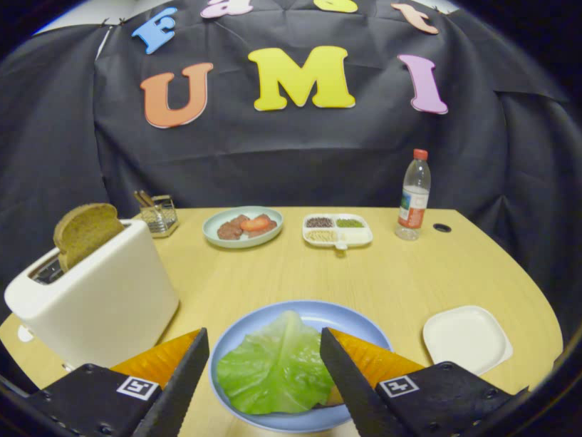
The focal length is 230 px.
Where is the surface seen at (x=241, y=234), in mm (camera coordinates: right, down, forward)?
(-121, 44, 555)

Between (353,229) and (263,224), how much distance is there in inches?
8.80

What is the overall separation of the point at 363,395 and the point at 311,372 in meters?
0.160

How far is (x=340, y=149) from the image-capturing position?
764 mm

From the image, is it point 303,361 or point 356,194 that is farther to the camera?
point 356,194

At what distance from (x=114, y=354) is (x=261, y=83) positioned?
0.914 m

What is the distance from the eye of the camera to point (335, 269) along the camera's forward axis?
0.416m

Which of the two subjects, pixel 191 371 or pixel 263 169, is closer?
pixel 191 371

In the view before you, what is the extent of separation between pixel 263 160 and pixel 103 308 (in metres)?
0.726

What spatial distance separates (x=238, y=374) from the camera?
0.180 meters

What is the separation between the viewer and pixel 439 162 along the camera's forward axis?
73.0 centimetres

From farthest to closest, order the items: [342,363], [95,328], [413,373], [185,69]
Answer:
[185,69]
[95,328]
[342,363]
[413,373]

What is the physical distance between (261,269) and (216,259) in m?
0.112

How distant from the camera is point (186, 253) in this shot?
1.614 ft

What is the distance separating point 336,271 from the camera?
1.348 feet

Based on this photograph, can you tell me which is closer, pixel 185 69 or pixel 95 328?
pixel 95 328

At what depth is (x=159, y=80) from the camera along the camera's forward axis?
2.124 ft

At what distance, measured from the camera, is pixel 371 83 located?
25.62 inches

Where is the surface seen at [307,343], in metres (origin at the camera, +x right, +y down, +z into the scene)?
(0.022, 0.167, 0.230)

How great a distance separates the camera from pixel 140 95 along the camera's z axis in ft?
2.164

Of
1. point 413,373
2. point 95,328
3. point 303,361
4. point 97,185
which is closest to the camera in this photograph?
point 413,373

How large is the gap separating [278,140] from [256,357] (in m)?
0.742

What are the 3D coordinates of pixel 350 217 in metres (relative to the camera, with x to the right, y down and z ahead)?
(0.160, -0.006, 0.608)
